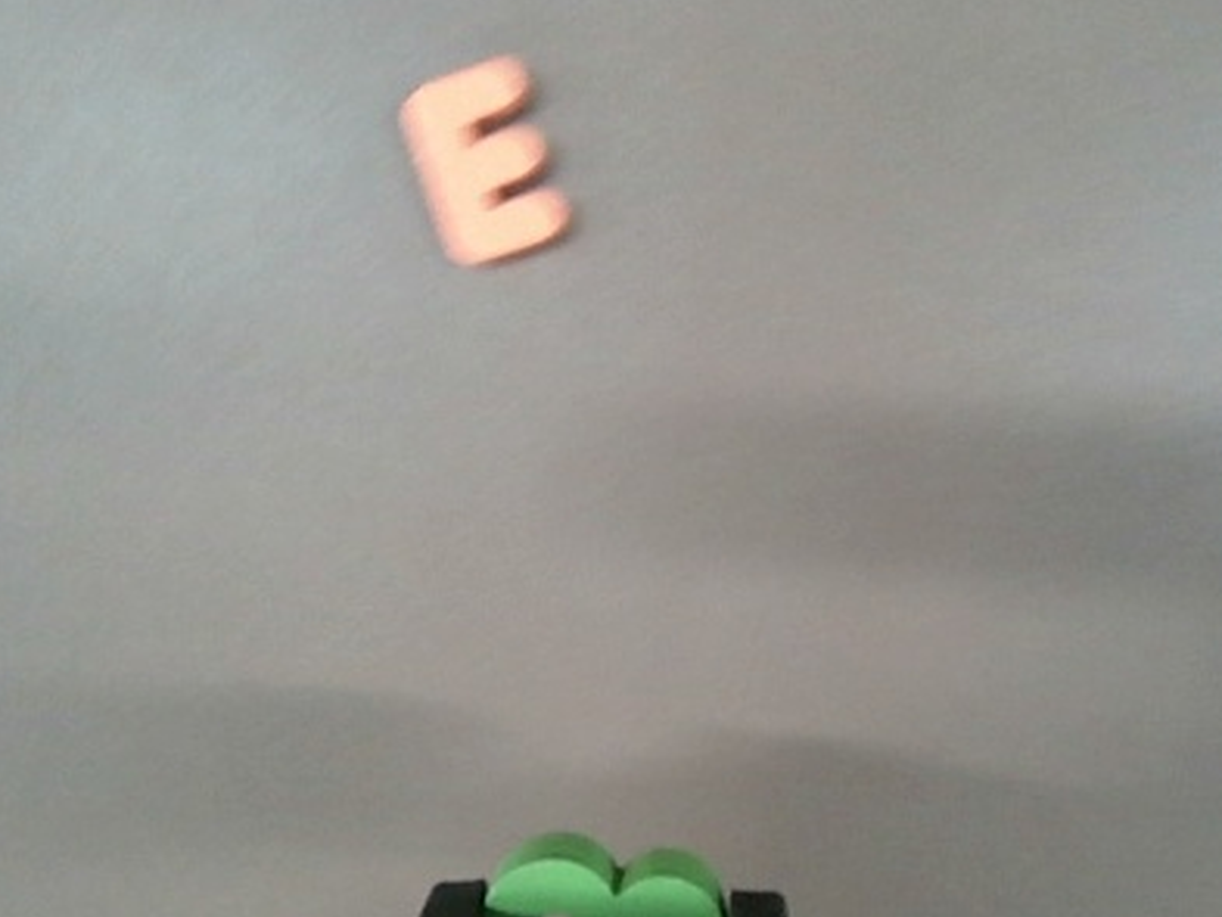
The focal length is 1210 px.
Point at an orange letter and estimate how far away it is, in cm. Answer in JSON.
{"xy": [474, 166], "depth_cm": 21.2}
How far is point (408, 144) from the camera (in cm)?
21.9
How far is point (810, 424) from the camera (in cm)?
22.8
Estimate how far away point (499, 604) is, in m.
0.233
